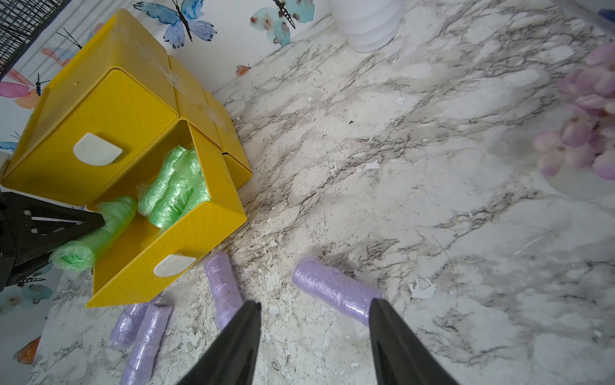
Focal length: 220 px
[request] How far is the green roll @ <96, 233> laterally from where the fingertips are, in centimetres? Roughly is fine.
[reply] 25 cm left
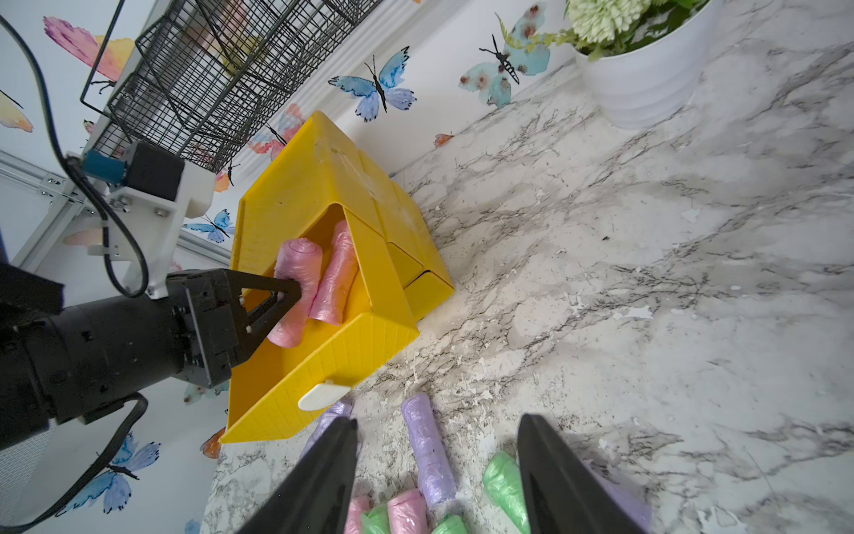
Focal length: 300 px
[request] How far is the held pink roll @ <300, 258> laterally from where the fingertips are, in centimetres? Roughly is fine.
[reply] 12 cm left
